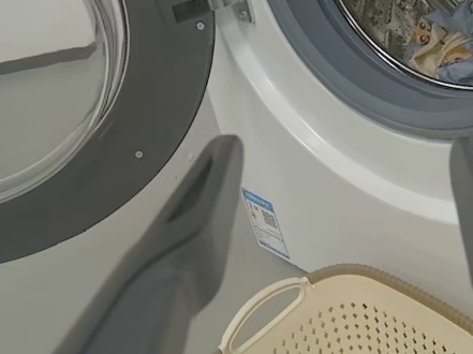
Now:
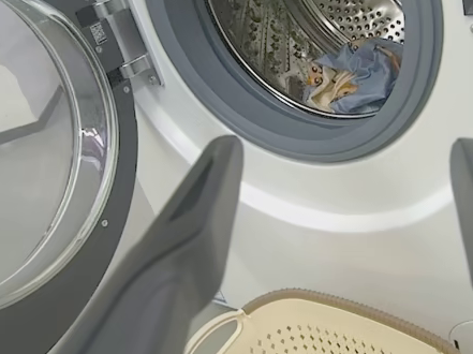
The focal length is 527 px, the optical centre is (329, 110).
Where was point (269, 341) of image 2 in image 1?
[330, 314]
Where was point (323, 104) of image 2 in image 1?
[427, 68]
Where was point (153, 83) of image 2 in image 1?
[243, 18]
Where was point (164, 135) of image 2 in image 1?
[249, 79]
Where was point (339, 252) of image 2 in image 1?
[423, 238]
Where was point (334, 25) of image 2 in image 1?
out of view
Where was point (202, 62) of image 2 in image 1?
[299, 2]
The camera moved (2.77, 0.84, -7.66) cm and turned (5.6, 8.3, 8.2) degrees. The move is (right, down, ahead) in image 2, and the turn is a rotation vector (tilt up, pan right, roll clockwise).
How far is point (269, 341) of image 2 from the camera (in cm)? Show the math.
Same point in image 1: (330, 314)
Lens distortion: small
Without the rotation = (330, 314) rotated by (-5.6, -8.3, -8.2) degrees = (286, 380)
Shift in y = 380 − 341 = 39 px
Pixels from centre = 380 − 110 = 270 px
Depth = (focal length × move down − pixels from centre × move ahead) ÷ shift = (527 × 0.84 − 270 × (-7.66)) ÷ 39 = (442.68 − (-2068.2)) ÷ 39 = 2510.88 ÷ 39 = 64.4 cm
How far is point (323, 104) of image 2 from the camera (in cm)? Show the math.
Same point in image 1: (427, 68)
Lens distortion: small
Without the rotation = (427, 68) rotated by (-5.6, -8.3, -8.2) degrees = (346, 112)
Shift in x = 346 − 323 = 23 px
Pixels from centre = 346 − 329 = 17 px
Depth = (focal length × move right − pixels from centre × move ahead) ÷ shift = (527 × 2.77 − 17 × (-7.66)) ÷ 23 = (1459.79 − (-130.22)) ÷ 23 = 1590.01 ÷ 23 = 69.1 cm
